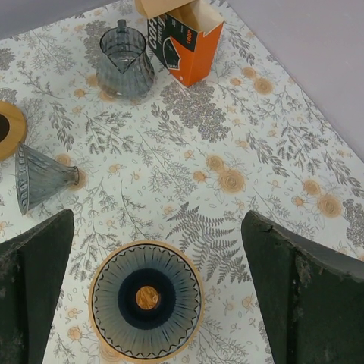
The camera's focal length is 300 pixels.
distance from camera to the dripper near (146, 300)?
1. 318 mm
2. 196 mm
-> 1
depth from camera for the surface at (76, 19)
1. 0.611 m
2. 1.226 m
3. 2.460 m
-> 1
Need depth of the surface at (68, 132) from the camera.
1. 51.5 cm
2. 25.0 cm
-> 1
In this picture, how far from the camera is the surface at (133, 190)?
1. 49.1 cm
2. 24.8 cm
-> 1
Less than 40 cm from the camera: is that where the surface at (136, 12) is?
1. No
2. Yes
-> 1
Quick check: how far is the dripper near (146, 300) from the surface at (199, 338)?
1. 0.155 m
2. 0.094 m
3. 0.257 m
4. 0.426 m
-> 1
